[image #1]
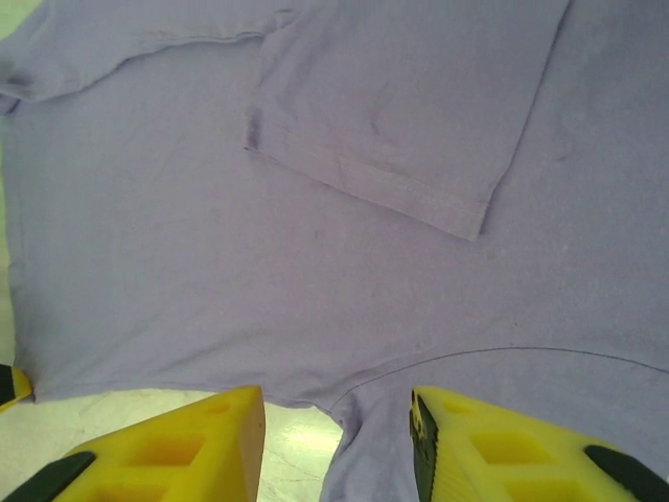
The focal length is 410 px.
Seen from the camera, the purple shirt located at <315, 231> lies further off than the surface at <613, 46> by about 8.0cm.
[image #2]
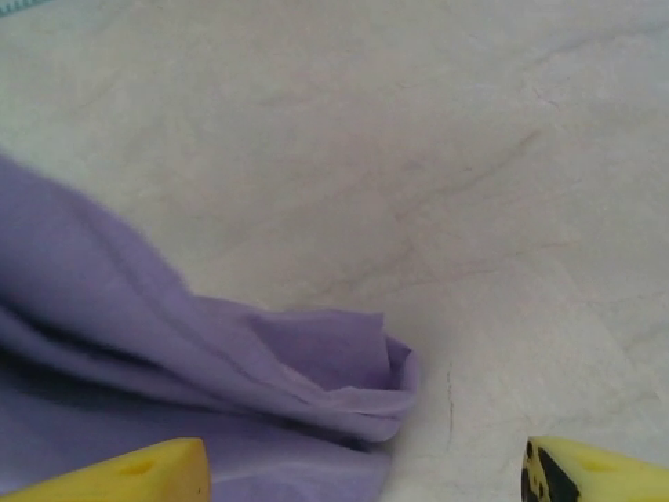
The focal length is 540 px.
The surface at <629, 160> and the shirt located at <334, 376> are 18.9cm apart.
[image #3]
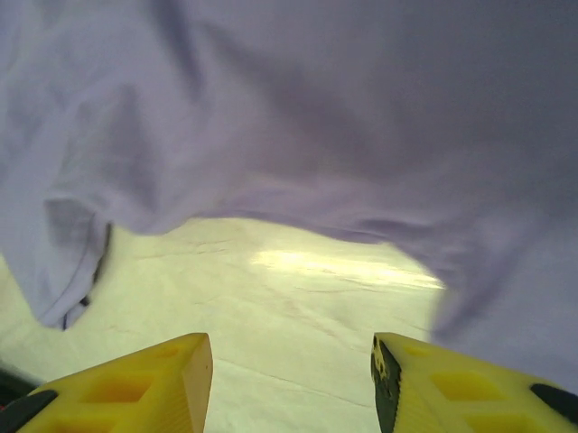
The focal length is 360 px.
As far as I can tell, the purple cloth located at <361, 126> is 14.4cm from the camera.
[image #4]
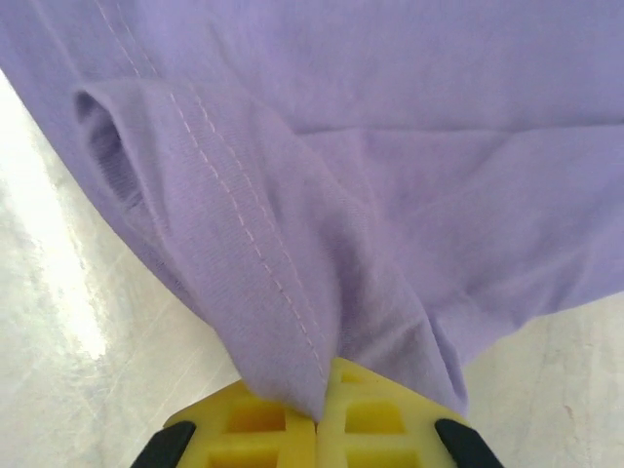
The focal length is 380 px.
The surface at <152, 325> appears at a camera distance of 13.0cm.
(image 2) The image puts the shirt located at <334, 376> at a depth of 26.9cm.
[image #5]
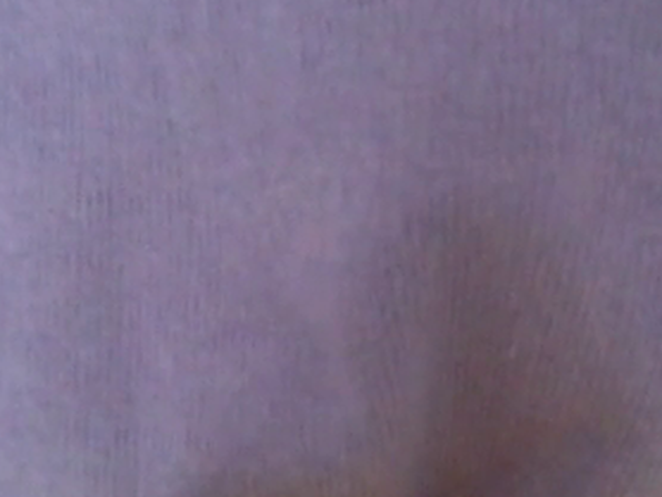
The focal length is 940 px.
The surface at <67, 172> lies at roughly 8.3cm from the camera.
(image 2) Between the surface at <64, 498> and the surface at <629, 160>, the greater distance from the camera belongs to the surface at <629, 160>.
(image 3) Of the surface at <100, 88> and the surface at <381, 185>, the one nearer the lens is the surface at <381, 185>.
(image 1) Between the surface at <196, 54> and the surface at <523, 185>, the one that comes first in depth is the surface at <523, 185>.
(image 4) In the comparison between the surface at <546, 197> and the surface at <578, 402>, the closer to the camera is the surface at <546, 197>.
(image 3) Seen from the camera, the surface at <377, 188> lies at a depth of 14.9cm.
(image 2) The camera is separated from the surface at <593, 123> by 29.1cm.
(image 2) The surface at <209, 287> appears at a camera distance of 34.6cm.
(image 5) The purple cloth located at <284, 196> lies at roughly 7.9cm from the camera.
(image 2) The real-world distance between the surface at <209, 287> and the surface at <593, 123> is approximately 24.5cm.
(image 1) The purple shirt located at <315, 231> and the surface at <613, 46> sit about 20.0cm from each other.
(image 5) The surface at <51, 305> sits 8.6cm from the camera.
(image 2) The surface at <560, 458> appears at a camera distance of 7.8cm.
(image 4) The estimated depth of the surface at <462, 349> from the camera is 16.5cm.
